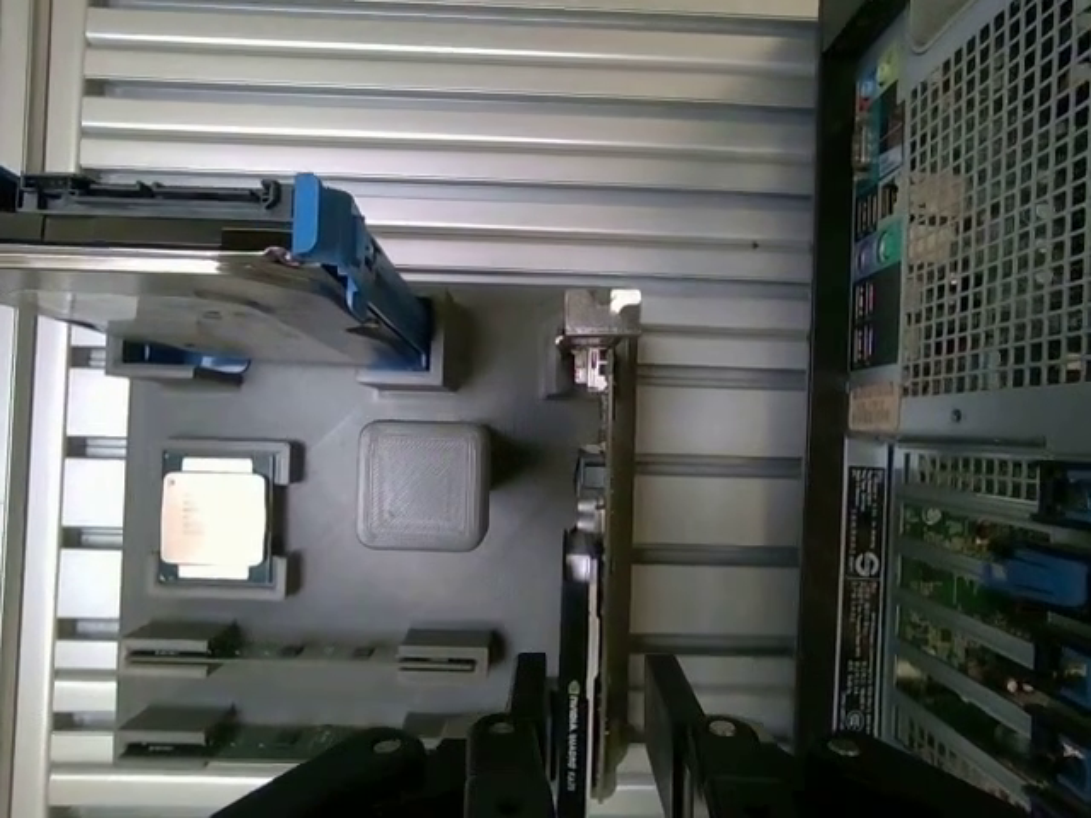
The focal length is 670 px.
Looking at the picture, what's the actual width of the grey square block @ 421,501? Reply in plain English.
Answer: Best guess: 28mm.
